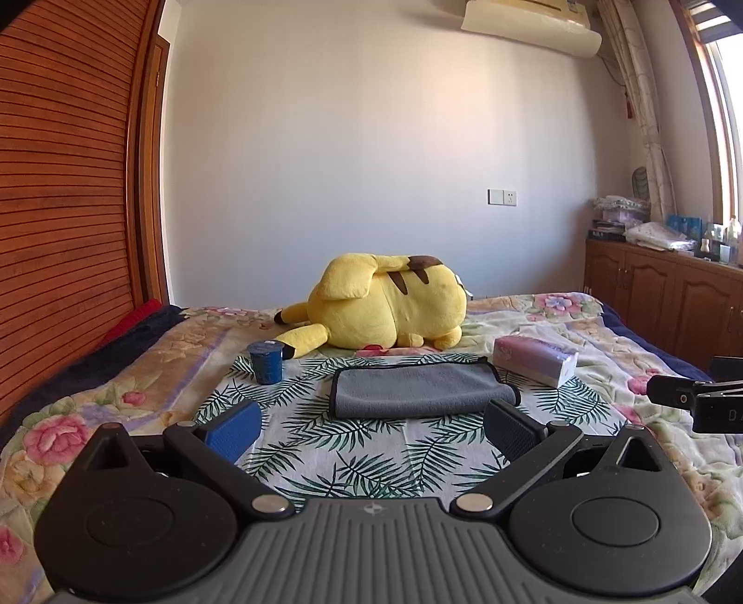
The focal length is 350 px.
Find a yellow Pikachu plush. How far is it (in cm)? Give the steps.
Location: (385, 300)
Edges: (367, 254), (372, 344)
Span in the image = √((372 − 367)² + (344 − 254)²) = 90 px
True span ≈ 21.5 cm
Distance = focal length × true span / span in the image = 350 × 21.5 / 90 = 83.6 cm
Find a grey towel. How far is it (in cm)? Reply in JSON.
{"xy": [439, 389], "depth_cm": 55.6}
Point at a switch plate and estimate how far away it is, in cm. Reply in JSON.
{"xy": [493, 193], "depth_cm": 171.5}
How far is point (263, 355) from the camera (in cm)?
57.6
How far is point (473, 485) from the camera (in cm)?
35.0
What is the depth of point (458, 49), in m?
1.46
